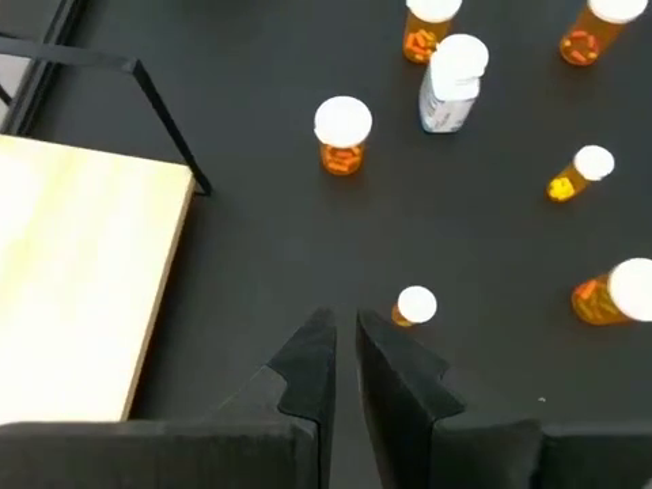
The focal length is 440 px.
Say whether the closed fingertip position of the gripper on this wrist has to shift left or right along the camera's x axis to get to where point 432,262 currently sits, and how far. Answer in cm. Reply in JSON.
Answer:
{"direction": "right", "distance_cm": 9.0}

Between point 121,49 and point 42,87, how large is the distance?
0.298ft

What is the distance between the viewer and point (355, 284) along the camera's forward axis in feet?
1.29

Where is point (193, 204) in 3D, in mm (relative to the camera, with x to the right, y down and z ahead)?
(-128, -38, 418)

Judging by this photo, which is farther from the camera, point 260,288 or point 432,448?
point 260,288

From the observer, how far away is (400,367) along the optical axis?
74 millimetres

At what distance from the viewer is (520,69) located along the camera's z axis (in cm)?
45.4

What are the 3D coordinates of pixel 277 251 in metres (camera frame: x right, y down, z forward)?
(-0.045, 0.007, 0.404)

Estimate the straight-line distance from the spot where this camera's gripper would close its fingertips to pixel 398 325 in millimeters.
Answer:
281

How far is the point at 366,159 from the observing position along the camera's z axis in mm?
429

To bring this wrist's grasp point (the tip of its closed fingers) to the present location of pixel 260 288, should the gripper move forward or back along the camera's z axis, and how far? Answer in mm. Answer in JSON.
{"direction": "forward", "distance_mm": 284}

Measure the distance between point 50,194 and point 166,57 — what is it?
0.19 meters

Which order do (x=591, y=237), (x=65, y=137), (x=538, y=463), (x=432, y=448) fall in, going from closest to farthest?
(x=538, y=463) → (x=432, y=448) → (x=591, y=237) → (x=65, y=137)

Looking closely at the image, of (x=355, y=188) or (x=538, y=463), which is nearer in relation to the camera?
(x=538, y=463)

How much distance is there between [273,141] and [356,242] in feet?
0.43

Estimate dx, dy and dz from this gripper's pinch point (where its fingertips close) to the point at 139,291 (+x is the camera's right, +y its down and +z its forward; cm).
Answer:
(-15.7, 1.8, 24.0)

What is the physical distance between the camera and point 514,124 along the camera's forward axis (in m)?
0.44

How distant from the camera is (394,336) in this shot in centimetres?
8.5

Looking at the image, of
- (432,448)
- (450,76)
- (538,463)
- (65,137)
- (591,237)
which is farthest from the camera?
(65,137)

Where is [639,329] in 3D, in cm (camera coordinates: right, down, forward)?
(26.6, 7.2, 38.1)

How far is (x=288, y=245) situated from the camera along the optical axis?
0.41 m

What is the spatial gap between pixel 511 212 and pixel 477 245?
1.81 inches

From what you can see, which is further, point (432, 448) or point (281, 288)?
point (281, 288)

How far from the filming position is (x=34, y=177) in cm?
37.7

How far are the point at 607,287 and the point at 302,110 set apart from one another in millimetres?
308

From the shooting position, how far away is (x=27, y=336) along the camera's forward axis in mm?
340

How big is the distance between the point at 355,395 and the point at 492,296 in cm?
14.7
